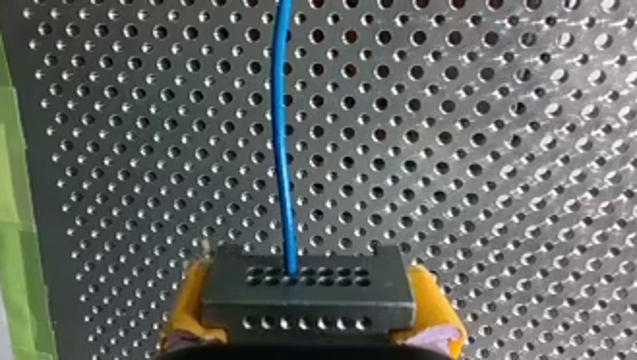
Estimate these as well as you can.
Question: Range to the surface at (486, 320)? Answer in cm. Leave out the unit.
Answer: 40.9

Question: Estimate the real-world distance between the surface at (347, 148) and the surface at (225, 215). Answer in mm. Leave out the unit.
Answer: 103

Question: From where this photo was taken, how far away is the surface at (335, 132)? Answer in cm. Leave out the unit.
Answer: 37.5

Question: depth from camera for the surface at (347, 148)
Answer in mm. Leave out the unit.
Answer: 378

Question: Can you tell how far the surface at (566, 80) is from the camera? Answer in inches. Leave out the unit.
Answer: 13.4

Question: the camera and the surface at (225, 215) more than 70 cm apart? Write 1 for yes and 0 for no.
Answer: 0

